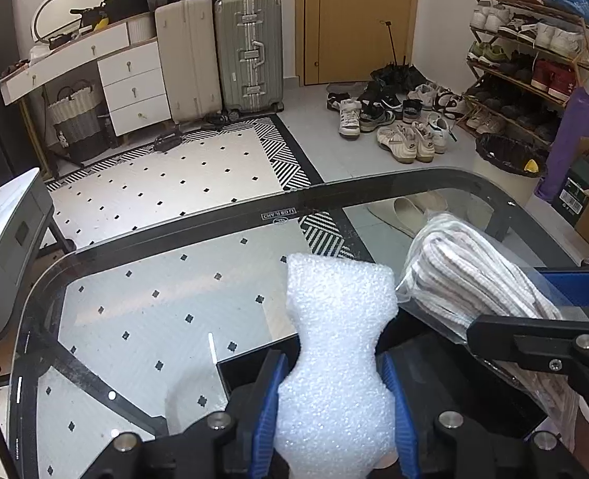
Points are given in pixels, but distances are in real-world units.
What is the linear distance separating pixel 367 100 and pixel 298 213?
1545mm

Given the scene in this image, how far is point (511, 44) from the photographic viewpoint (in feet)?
3.824

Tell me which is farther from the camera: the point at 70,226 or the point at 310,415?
the point at 70,226

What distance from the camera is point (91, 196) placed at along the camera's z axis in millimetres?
1313

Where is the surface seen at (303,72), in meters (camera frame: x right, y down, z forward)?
(0.034, -1.217, 2.115)

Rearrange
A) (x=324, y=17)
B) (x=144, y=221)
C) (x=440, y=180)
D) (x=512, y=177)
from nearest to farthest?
(x=440, y=180)
(x=512, y=177)
(x=144, y=221)
(x=324, y=17)

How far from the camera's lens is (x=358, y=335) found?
0.096 meters

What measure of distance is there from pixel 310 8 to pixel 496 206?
6.780 feet

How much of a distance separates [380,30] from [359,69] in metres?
0.366

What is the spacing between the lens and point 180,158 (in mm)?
1453

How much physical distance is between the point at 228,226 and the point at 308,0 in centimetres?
209.9

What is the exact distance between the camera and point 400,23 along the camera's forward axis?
6.343 ft

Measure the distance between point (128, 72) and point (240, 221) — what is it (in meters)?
1.569

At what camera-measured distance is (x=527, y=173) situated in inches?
28.66

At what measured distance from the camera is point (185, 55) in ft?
4.664

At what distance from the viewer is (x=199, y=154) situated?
145.6 cm

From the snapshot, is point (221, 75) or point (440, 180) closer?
point (440, 180)

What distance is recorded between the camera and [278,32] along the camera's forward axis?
4.772 ft

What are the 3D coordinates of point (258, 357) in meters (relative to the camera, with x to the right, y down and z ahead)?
(-0.021, 0.066, 0.172)

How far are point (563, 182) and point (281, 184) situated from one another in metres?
1.188

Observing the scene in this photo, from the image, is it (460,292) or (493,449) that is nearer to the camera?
(493,449)

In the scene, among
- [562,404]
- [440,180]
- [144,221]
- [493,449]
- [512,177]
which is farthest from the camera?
[144,221]

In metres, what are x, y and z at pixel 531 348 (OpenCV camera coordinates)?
(0.079, 0.035, 0.081)
